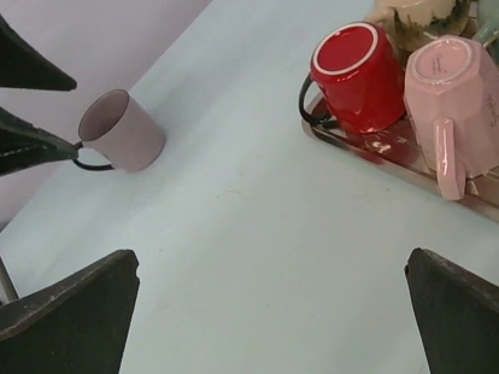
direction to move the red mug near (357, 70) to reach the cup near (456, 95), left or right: right
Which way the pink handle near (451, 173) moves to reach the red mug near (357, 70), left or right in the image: left.
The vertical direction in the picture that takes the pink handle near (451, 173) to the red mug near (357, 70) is up.
